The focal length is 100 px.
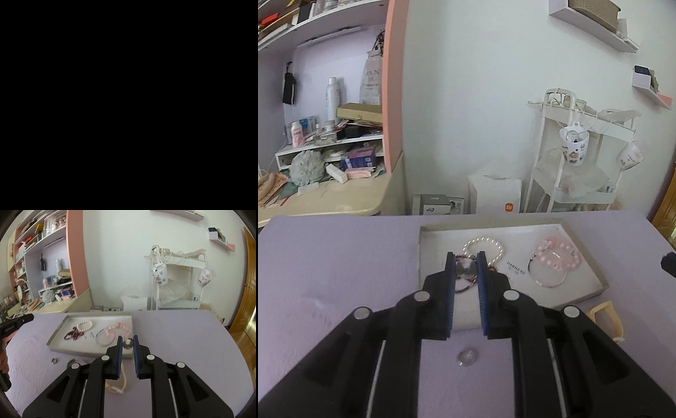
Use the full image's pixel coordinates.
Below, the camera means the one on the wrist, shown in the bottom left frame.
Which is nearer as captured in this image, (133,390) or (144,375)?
(144,375)

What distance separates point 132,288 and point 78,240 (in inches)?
26.09

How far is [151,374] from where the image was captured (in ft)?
0.20

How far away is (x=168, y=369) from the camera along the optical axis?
64mm

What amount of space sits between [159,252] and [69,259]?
0.58 m

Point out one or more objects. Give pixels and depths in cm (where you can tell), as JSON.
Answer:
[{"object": "dark red bead string", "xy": [73, 335]}, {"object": "yellow watch", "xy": [118, 386], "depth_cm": 18.2}, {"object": "metal cuff", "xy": [68, 362], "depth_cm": 22.1}]

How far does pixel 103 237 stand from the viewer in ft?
2.06

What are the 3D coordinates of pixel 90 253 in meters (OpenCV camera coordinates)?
(-0.333, -0.537, 0.705)

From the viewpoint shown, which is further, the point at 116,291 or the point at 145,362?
the point at 116,291

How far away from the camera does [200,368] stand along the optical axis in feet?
0.61

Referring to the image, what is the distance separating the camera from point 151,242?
25.53 inches

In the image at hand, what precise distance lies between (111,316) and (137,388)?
28.4cm

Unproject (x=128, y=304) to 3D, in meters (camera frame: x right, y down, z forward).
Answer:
(0.006, -0.089, 0.886)

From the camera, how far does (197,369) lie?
18.6 centimetres

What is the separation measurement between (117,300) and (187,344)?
2.579 feet

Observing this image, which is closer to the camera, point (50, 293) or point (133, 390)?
point (133, 390)

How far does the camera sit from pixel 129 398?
0.15 meters

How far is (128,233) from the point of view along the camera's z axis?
2.004ft
